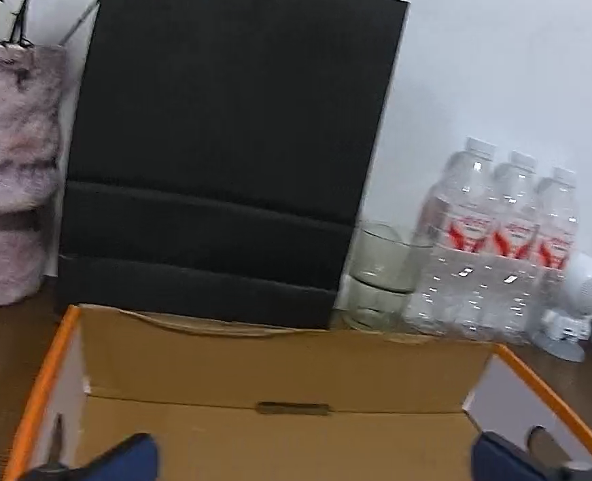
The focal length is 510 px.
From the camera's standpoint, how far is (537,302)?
595mm

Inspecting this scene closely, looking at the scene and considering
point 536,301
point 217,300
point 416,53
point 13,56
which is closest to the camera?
point 13,56

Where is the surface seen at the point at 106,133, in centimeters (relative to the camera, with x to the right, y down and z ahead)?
(-15.6, -9.2, 39.5)

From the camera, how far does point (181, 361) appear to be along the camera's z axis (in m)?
0.34

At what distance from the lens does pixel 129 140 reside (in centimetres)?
40.2

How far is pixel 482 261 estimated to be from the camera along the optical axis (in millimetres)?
548

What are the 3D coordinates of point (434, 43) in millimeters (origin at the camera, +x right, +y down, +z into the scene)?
(150, -224, 522)

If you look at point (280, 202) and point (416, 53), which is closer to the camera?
point (280, 202)

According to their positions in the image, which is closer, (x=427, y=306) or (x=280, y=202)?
(x=280, y=202)

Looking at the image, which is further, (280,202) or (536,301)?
(536,301)

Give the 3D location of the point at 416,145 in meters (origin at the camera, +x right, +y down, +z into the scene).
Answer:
(0.135, -0.110, 0.557)

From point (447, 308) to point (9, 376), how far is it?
1.501 feet

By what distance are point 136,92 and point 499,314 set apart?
471 mm

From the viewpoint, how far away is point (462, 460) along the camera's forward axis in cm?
34.8

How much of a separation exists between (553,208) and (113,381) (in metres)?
0.52

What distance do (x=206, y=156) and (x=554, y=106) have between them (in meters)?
0.43

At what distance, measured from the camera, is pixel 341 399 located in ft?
1.24

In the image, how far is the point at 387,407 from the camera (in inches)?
15.39

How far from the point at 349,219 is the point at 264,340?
145 mm

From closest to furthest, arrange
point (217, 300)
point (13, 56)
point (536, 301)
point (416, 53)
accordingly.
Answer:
1. point (13, 56)
2. point (217, 300)
3. point (416, 53)
4. point (536, 301)

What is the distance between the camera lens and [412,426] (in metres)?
0.38

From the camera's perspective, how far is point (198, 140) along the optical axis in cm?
41.2

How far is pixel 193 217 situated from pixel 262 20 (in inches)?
6.95
